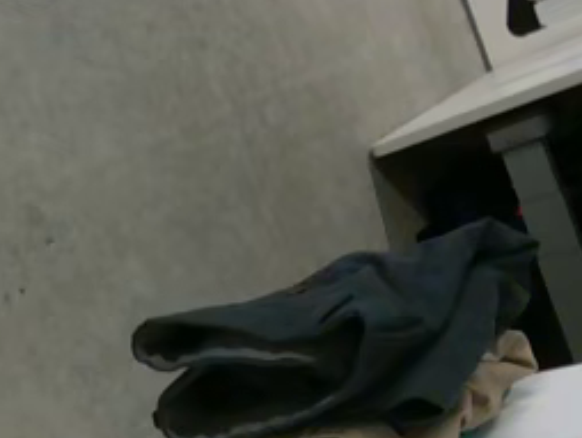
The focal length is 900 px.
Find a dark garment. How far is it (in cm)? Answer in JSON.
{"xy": [381, 335], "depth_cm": 53.5}
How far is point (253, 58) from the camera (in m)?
1.480
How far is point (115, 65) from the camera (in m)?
1.158
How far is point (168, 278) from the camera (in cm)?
113.6
